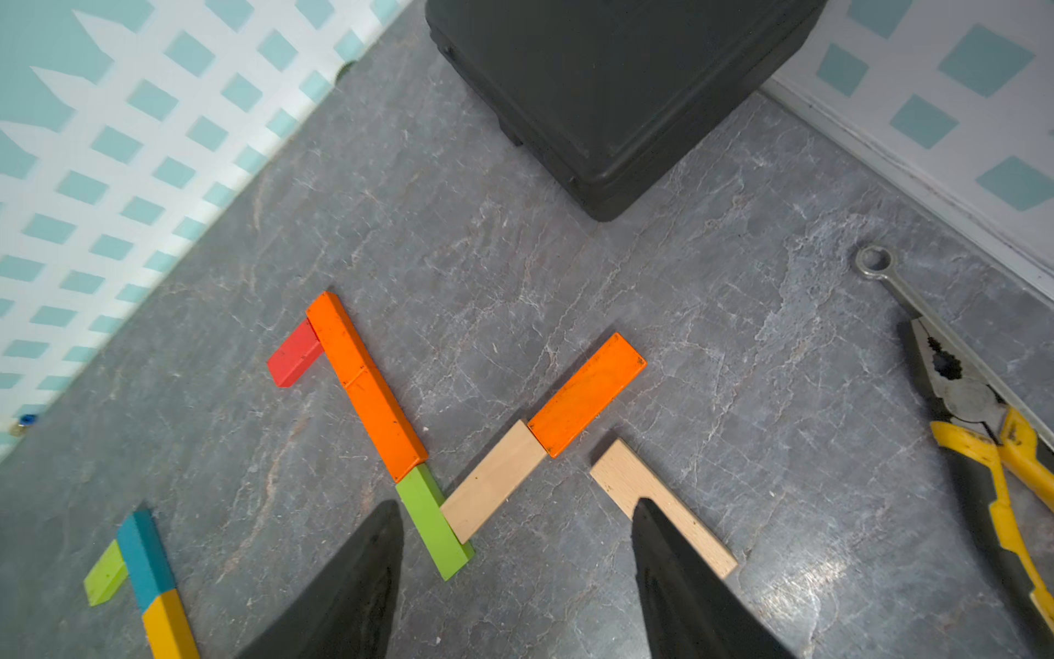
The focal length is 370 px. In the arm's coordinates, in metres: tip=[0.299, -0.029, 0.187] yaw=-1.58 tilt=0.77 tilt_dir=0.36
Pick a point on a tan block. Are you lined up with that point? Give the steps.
Tan block: pixel (493, 481)
Going straight down, the gripper lands at: (602, 461)
Error right in the image ≈ -0.079 m
Error up in the image ≈ -0.017 m
Image right, in the arm's axes = (cos(yaw), sin(yaw)) = (cos(-1.58), sin(-1.58)) = (-0.009, -1.000)
Image up, in the arm's axes = (-sin(yaw), cos(yaw)) = (1.000, -0.009)
Move = error right * image right + error up * image up = -0.079 * (-0.009, -1.000) + (-0.017) * (1.000, -0.009) = (-0.016, 0.079) m
New position = tip + move = (0.299, -0.029) + (-0.016, 0.079) = (0.283, 0.050) m
Length of the move = sqrt((-0.016)^2 + 0.079^2) = 0.081 m
Lined up (within 0.02 m)? 0.081 >= 0.02, so no
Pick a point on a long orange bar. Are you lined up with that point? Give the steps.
Long orange bar: pixel (364, 388)
Going straight down, the gripper lands at: (602, 461)
Error right in the image ≈ -0.199 m
Error up in the image ≈ 0.048 m
Image right, in the arm's axes = (cos(yaw), sin(yaw)) = (cos(-1.58), sin(-1.58)) = (-0.009, -1.000)
Image up, in the arm's axes = (-sin(yaw), cos(yaw)) = (1.000, -0.009)
Move = error right * image right + error up * image up = -0.199 * (-0.009, -1.000) + 0.048 * (1.000, -0.009) = (0.050, 0.199) m
New position = tip + move = (0.299, -0.029) + (0.050, 0.199) = (0.349, 0.170) m
Length of the move = sqrt(0.050^2 + 0.199^2) = 0.205 m
Lined up (within 0.02 m)? 0.205 >= 0.02, so no
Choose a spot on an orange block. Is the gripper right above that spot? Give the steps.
Orange block: pixel (588, 393)
Going straight down, the gripper lands at: (602, 461)
Error right in the image ≈ -0.008 m
Error up in the image ≈ 0.042 m
Image right, in the arm's axes = (cos(yaw), sin(yaw)) = (cos(-1.58), sin(-1.58)) = (-0.009, -1.000)
Image up, in the arm's axes = (-sin(yaw), cos(yaw)) = (1.000, -0.009)
Move = error right * image right + error up * image up = -0.008 * (-0.009, -1.000) + 0.042 * (1.000, -0.009) = (0.042, 0.008) m
New position = tip + move = (0.299, -0.029) + (0.042, 0.008) = (0.341, -0.021) m
Length of the move = sqrt(0.042^2 + 0.008^2) = 0.043 m
Lined up (within 0.02 m)? 0.043 >= 0.02, so no
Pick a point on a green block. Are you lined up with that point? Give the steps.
Green block: pixel (433, 519)
Going straight down, the gripper lands at: (602, 461)
Error right in the image ≈ -0.130 m
Error up in the image ≈ -0.044 m
Image right, in the arm's axes = (cos(yaw), sin(yaw)) = (cos(-1.58), sin(-1.58)) = (-0.009, -1.000)
Image up, in the arm's axes = (-sin(yaw), cos(yaw)) = (1.000, -0.009)
Move = error right * image right + error up * image up = -0.130 * (-0.009, -1.000) + (-0.044) * (1.000, -0.009) = (-0.043, 0.130) m
New position = tip + move = (0.299, -0.029) + (-0.043, 0.130) = (0.256, 0.101) m
Length of the move = sqrt((-0.043)^2 + 0.130^2) = 0.137 m
Lined up (within 0.02 m)? 0.137 >= 0.02, so no
